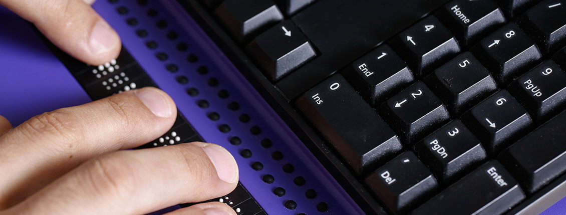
How far does the spot at (251, 17) lie from the point of view of this shot? Tell me briefly.

Roughly 31.9 cm.

Distance of the black key seen at (348, 121) from the lens? Answer in a sentence.

It's about 30.0 cm away.

What's the depth of the arrow key seen at (281, 50) in this frame? Answer in a sentence.

It's 31.2 cm away.

What's the range from the camera to the spot at (207, 105)? Answer in a sentence.

The depth is 33.3 cm.

How far into the scene is the spot at (477, 39), counting from the camera? Answer in a sentence.

I'd say 31.1 cm.

How far back from the lens is the spot at (452, 70)? Tell me briefly.

30.2 cm.

Can you estimate how far the black key seen at (348, 121) is from the arrow key seen at (281, 50)? Tell me briefly.

Somewhere around 3.7 cm.

